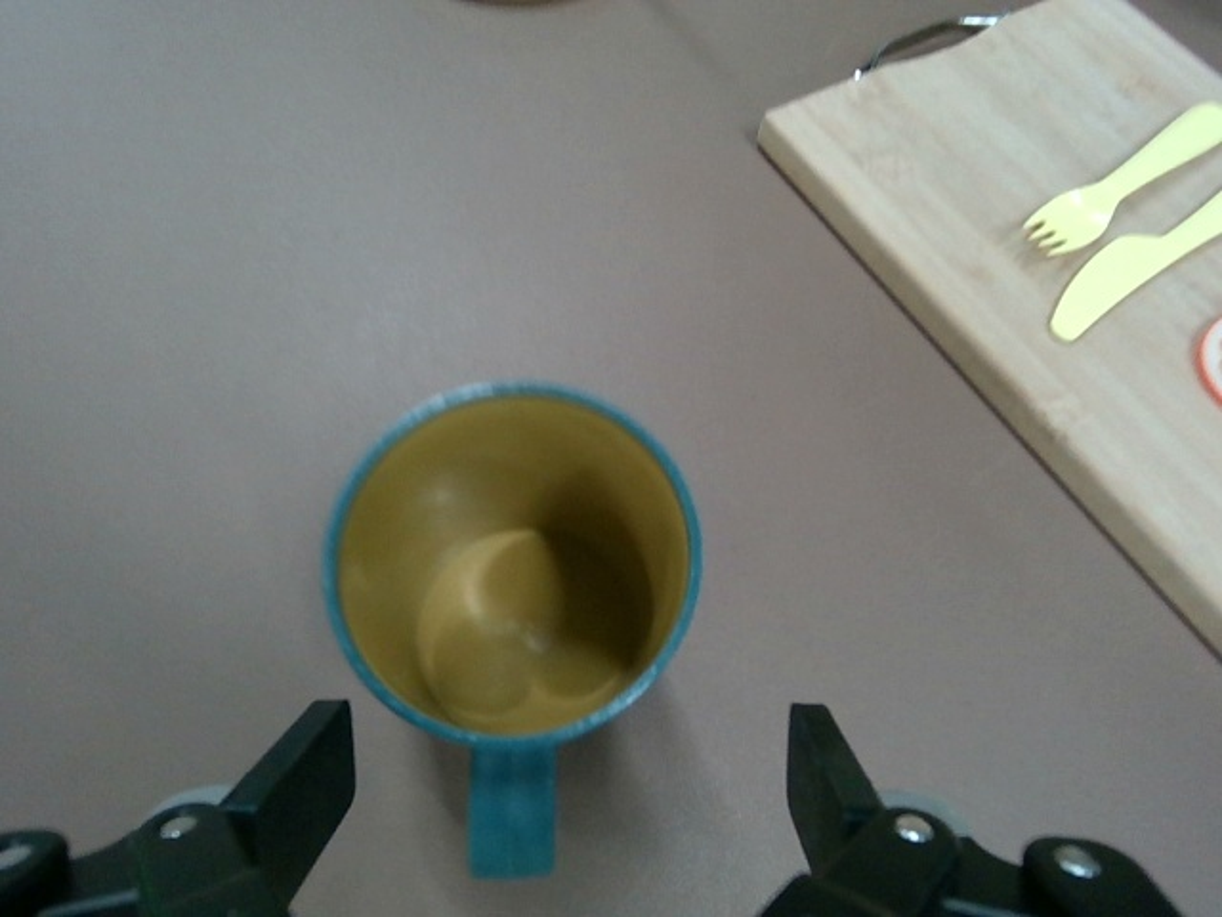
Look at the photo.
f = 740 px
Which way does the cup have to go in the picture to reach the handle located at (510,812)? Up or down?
down
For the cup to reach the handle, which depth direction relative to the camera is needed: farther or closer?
closer
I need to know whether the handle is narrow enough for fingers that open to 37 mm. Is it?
Yes.
